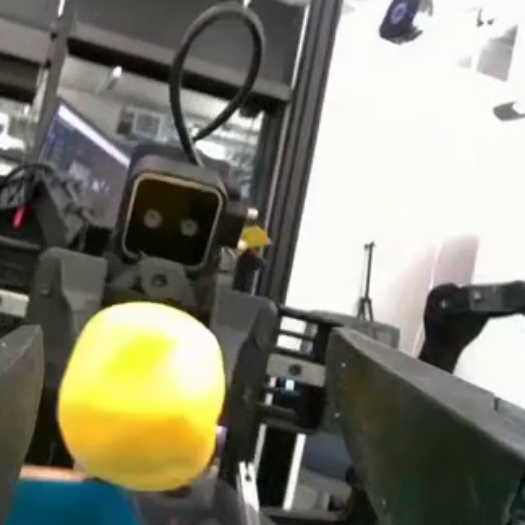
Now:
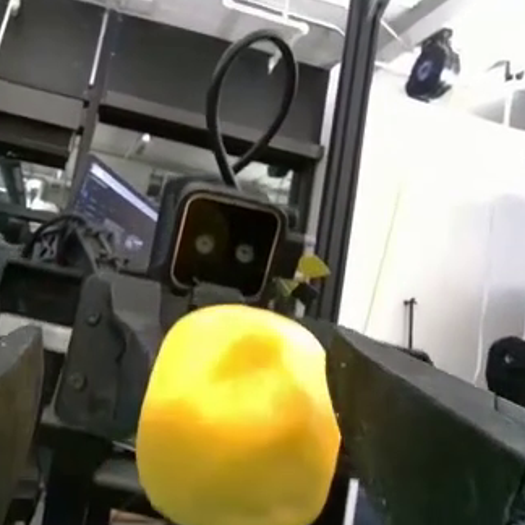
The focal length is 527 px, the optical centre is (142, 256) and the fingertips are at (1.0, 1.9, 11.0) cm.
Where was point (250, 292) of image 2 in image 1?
[194, 262]
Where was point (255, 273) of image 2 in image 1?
[199, 244]
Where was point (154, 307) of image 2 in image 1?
[99, 283]
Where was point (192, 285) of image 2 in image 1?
[138, 258]
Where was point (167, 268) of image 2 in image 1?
[119, 239]
